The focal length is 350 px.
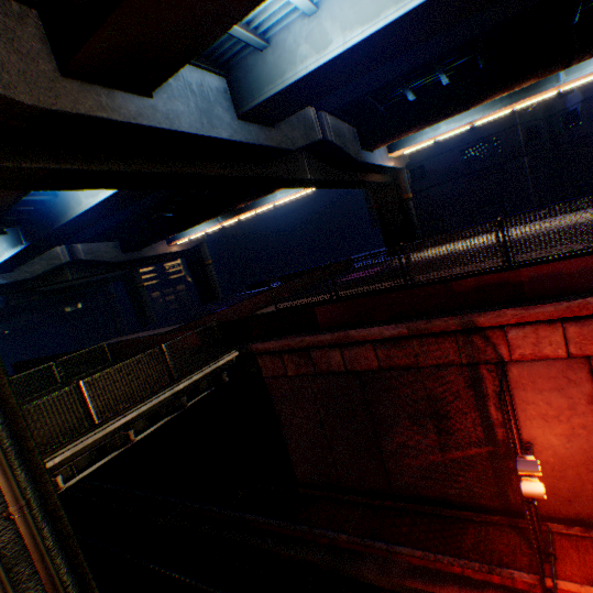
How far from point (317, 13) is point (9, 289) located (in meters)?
31.3

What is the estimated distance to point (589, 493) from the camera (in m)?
8.66

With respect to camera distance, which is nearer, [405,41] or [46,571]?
[46,571]

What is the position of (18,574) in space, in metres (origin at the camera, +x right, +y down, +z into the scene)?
(-4.58, 4.61, 6.04)

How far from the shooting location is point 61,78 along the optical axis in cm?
740

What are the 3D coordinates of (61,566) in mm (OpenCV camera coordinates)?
(-4198, 4842, 6516)

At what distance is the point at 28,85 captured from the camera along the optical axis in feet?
22.6

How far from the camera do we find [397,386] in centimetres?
1073

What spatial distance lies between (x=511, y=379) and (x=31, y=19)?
13295mm

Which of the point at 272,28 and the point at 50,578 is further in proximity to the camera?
the point at 272,28

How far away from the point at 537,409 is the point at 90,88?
13.0m

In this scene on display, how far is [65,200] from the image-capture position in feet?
60.3

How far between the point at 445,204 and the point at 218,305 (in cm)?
2685

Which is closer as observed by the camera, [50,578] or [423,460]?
[50,578]

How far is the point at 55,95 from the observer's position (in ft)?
23.8

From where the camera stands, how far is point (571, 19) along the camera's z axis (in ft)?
47.1

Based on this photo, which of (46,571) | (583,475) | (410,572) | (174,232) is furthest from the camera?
(174,232)

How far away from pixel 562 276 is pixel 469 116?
61.2 feet

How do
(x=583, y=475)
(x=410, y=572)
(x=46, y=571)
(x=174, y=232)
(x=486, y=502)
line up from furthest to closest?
(x=174, y=232) > (x=486, y=502) > (x=410, y=572) > (x=583, y=475) > (x=46, y=571)

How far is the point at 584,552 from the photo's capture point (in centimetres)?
838

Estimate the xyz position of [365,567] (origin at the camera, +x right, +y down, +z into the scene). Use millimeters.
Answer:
(2004, 7714, 9919)

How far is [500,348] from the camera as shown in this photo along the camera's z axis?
8860mm

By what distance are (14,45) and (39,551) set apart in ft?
29.5
